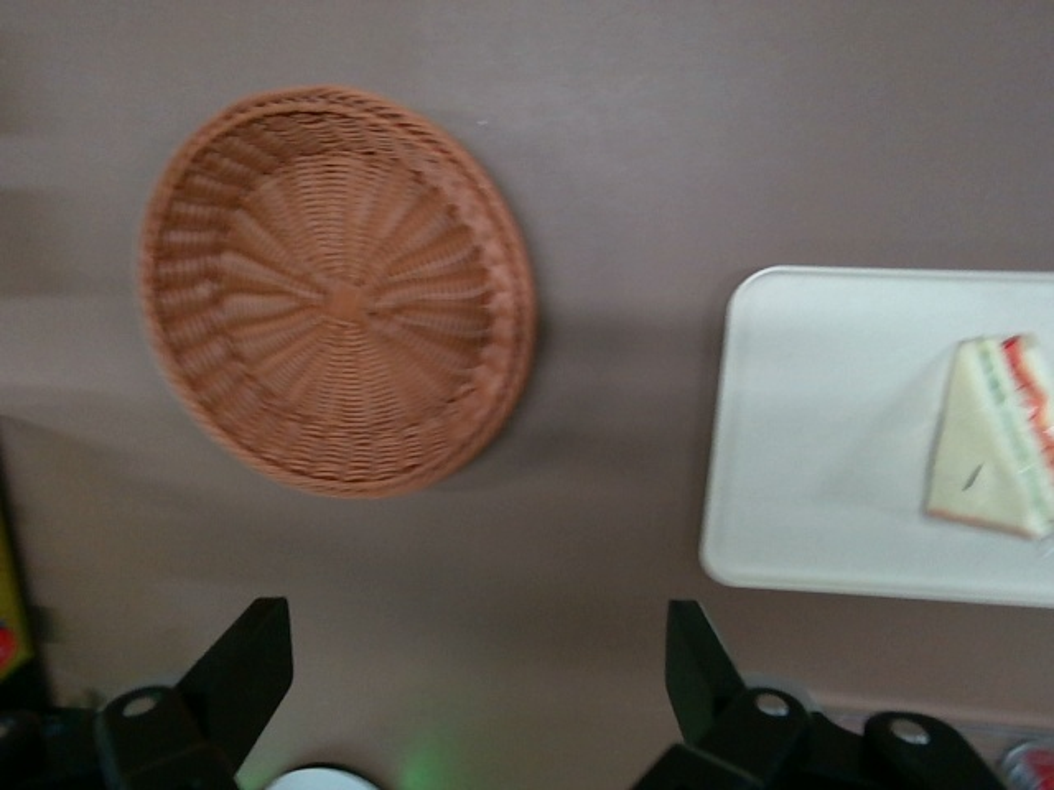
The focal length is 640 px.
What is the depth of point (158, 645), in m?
0.638
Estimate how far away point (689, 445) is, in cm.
51.6
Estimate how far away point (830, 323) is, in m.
0.474
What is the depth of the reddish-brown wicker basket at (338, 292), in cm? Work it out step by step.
Actual size ~ 28.9 cm
Edge pixels: (338, 88), (338, 494)
Apparent size = 494 - 88 = 406 px
Distance from the camera = focal length * actual size / apparent size = 640 * 28.9 / 406 = 45.6 cm
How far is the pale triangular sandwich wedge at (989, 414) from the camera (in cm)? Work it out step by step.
Actual size ~ 13.5 cm
Edge pixels: (989, 338), (989, 525)
Apparent size = 525 - 338 = 187 px
Distance from the camera = focal length * actual size / apparent size = 640 * 13.5 / 187 = 46.2 cm
